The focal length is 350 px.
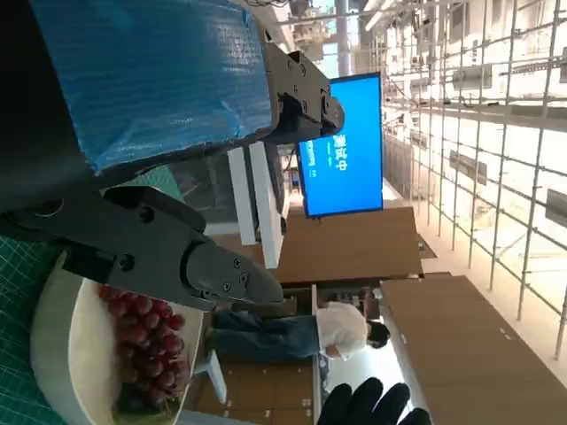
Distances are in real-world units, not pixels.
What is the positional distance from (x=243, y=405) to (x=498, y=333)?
2.041 m

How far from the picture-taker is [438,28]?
14.215 ft

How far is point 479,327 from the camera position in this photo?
2785 millimetres

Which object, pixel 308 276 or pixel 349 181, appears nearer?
pixel 349 181

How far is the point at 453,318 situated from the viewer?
113.72 inches

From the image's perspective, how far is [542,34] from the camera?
125.48 inches

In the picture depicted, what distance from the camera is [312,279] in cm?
358.4

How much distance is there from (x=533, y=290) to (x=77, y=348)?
411.7 cm

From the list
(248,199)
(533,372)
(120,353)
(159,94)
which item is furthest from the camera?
(533,372)

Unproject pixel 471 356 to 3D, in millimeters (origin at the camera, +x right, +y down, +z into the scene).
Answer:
(1398, 1047, 2540)

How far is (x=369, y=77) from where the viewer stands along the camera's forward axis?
4.137ft

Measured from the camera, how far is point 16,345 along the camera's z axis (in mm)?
242

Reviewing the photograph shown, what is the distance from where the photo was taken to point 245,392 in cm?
236.9

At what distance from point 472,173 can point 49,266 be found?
469.7cm

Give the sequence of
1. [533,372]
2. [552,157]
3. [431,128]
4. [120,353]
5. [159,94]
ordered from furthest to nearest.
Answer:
1. [431,128]
2. [552,157]
3. [533,372]
4. [120,353]
5. [159,94]

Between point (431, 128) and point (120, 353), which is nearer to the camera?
point (120, 353)

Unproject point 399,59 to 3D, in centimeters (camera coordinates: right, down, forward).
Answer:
(156.9, -208.3, 463.6)

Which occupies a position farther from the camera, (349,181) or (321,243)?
(321,243)

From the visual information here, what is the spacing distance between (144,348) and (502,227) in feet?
14.291

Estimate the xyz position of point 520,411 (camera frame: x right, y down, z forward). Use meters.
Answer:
(1.492, 1.232, 2.156)

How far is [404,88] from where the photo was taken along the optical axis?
4824mm

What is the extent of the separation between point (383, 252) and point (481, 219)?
4.730 ft

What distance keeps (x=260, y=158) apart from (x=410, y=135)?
435.1cm
